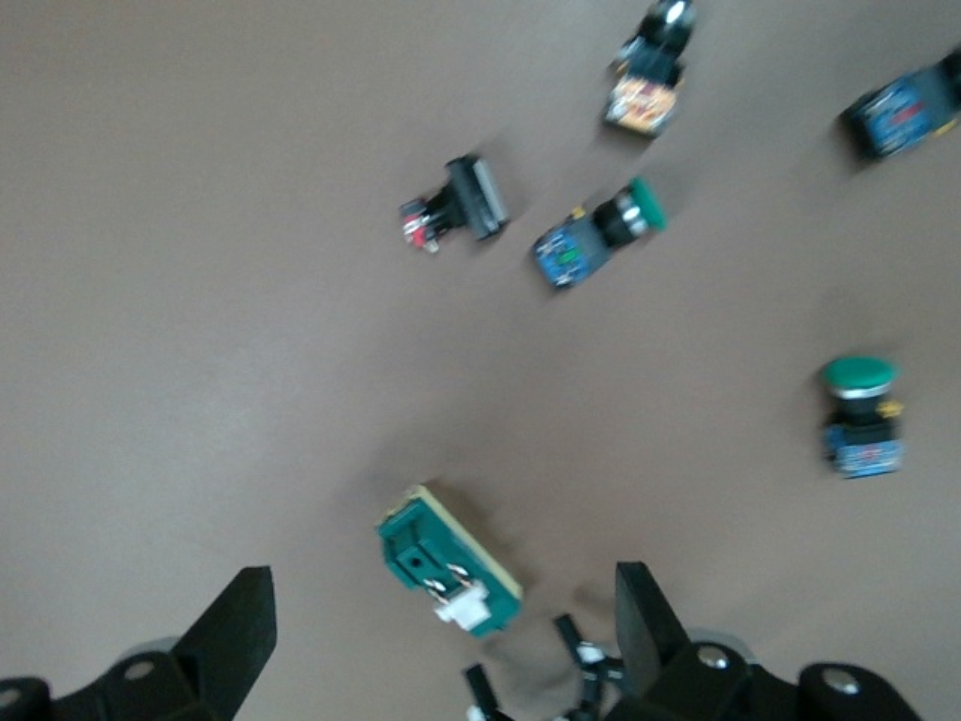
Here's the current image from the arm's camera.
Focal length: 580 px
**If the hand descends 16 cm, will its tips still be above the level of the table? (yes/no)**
yes

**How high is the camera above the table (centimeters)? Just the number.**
39.0

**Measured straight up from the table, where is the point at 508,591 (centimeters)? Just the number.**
1.9

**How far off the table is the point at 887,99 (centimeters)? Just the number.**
2.7

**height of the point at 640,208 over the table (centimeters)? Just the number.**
3.0

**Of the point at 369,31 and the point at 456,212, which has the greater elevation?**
point at 456,212

